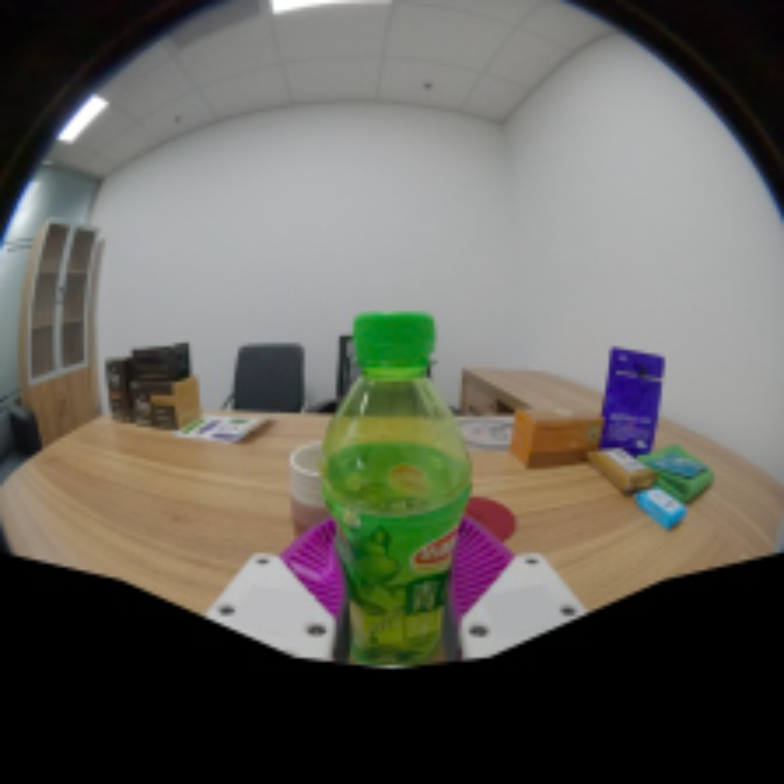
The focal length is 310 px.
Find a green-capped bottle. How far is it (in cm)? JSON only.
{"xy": [397, 474], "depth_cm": 8.5}
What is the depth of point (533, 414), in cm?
43.0
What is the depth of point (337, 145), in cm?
144.1
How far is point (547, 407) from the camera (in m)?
0.766
